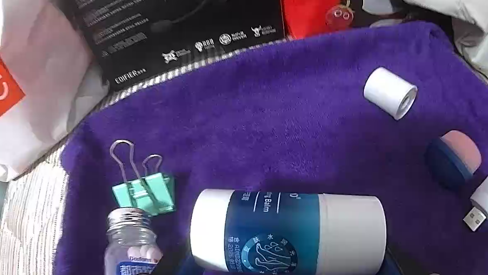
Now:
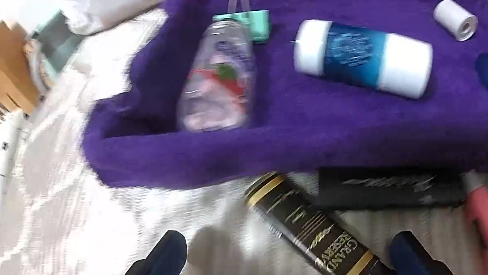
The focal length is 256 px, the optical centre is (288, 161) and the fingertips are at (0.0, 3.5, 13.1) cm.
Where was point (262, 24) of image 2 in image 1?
[163, 192]
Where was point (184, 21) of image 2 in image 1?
[86, 190]
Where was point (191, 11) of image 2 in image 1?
[90, 171]
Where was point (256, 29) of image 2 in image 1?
[158, 198]
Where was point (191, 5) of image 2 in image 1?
[88, 162]
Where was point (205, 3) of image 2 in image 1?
[101, 156]
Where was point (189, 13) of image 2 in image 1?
[88, 176]
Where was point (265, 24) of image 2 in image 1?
[166, 191]
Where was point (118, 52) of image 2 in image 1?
[40, 212]
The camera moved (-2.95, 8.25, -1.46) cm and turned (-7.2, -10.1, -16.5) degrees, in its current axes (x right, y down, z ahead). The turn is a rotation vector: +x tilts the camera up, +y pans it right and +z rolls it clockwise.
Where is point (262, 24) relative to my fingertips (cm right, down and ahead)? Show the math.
Match in image 1: (163, 192)
Lens distortion: too large to triangulate
Estimated depth ≈ 17.1 cm
Right of the camera ≈ -1.9 cm
Down from the camera ≈ -10.2 cm
From the fingertips = (right, down, depth) − fingertips = (-1.9, -10.2, 17.1) − (0.0, 3.5, 13.1) = (-1.9, -13.7, 4.0) cm
Between the fingers? no
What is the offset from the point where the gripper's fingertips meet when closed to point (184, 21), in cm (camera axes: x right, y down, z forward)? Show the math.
Match in image 1: (86, 190)
Lens distortion: too large to triangulate
Estimated depth ≈ 17.4 cm
Right of the camera ≈ -8.5 cm
Down from the camera ≈ -11.5 cm
From the fingertips = (right, down, depth) − fingertips = (-8.5, -11.5, 17.4) − (0.0, 3.5, 13.1) = (-8.5, -15.0, 4.3) cm
Between the fingers? no
